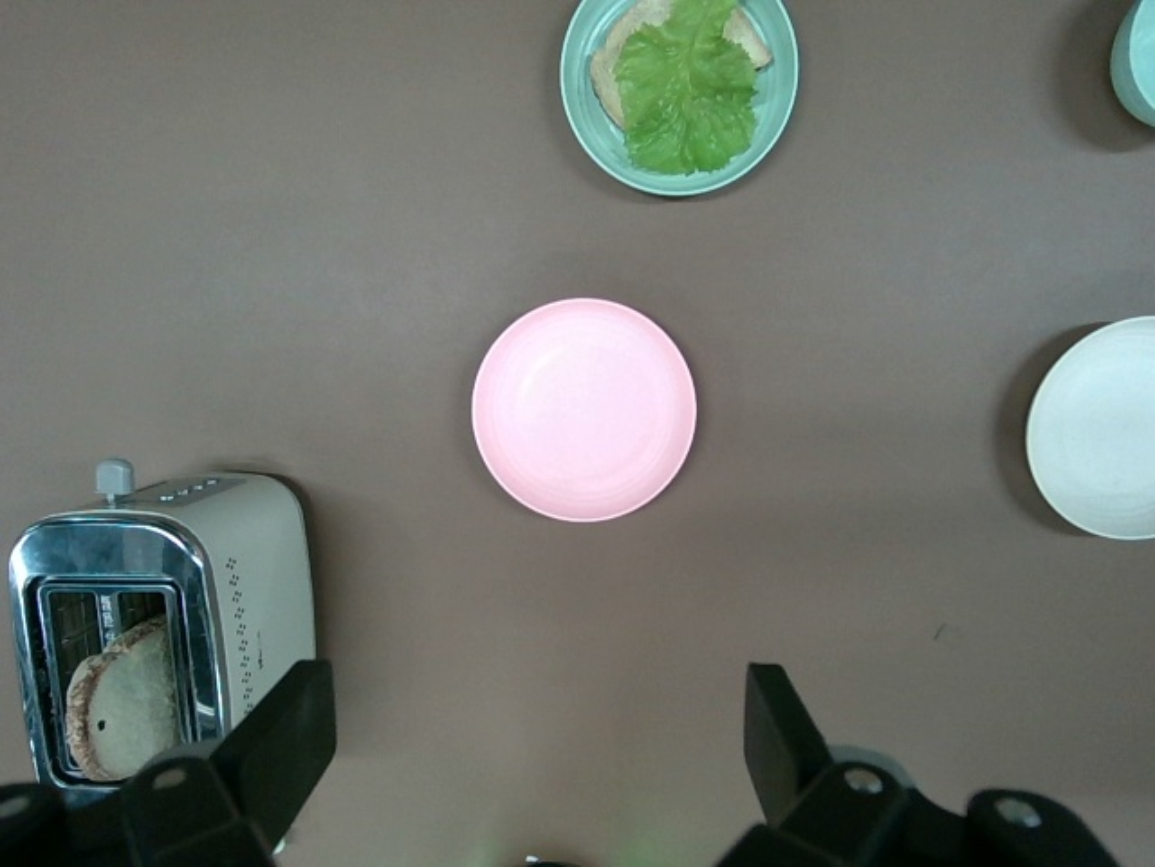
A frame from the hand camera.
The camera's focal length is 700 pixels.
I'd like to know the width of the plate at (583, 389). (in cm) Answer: 19.7 cm
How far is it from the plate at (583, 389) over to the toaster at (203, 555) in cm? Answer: 33.1 cm
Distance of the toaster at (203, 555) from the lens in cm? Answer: 50.0 cm
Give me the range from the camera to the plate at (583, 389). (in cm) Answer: 63.4 cm
